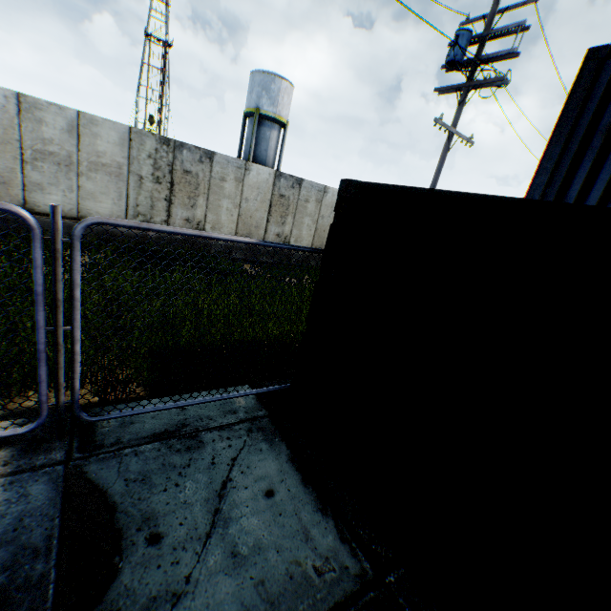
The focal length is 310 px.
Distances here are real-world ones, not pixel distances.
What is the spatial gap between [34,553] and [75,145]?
32.8 ft

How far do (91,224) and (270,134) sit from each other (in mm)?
30251

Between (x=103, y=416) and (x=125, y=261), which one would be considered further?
(x=125, y=261)

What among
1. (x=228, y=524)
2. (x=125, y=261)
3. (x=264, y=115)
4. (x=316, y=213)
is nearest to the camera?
(x=228, y=524)

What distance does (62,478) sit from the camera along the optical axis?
2.62 m

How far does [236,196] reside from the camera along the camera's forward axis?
11391 millimetres

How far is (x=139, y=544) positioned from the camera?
230 cm

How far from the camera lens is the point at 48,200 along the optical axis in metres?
8.65

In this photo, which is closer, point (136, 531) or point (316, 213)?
point (136, 531)

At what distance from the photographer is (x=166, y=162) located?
9.81 metres

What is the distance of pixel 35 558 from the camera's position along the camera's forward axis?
82.0 inches

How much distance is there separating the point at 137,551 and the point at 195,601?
561 mm

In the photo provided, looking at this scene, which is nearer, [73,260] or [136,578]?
[136,578]

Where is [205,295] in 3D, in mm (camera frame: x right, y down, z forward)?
(-2419, -243, 7406)

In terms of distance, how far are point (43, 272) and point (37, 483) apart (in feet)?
5.75

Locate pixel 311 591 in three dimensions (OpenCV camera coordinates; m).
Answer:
(0.05, 2.13, 2.27)

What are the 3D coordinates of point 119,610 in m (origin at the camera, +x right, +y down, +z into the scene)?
(-1.18, 1.94, 1.94)

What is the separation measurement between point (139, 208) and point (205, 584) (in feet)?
34.1

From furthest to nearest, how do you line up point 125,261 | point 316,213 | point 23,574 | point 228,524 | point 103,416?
point 316,213 > point 125,261 > point 103,416 > point 228,524 > point 23,574

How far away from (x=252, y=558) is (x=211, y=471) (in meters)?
0.88

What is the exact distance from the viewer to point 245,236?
12.2 m

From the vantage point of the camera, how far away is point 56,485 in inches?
101

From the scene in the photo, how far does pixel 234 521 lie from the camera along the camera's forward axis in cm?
262
